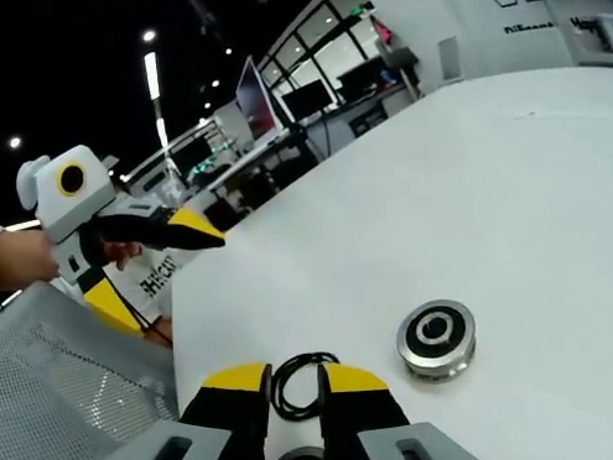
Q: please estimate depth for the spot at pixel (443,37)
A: 151 cm
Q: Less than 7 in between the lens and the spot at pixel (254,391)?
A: Yes
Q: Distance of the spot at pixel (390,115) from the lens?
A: 202 cm
